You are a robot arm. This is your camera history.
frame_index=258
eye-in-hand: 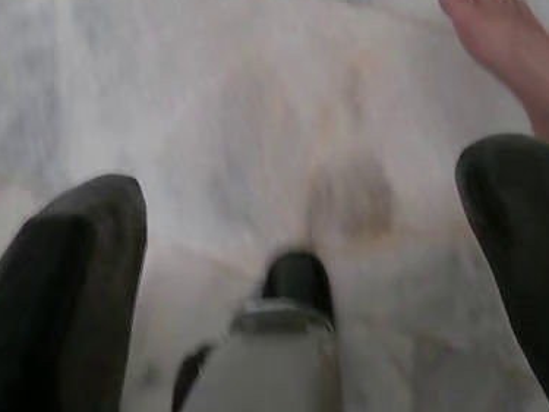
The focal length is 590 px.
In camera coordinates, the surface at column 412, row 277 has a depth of 0.649 meters.
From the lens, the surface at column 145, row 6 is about 0.664 meters away.
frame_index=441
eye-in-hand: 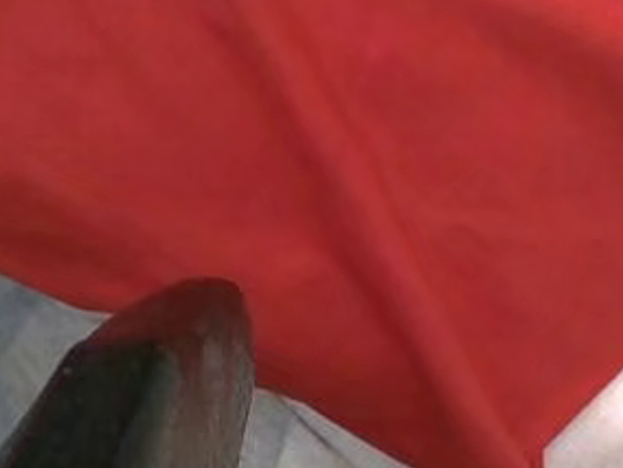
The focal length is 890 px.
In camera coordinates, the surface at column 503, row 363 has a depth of 0.495 meters.
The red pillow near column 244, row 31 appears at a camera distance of 0.326 meters.
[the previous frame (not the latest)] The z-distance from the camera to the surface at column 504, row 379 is 0.644 meters.
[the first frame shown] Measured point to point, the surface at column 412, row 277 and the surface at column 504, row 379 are 0.138 meters apart.
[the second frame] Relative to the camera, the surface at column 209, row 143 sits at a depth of 0.349 meters.
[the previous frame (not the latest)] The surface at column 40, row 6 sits 0.678 meters from the camera.
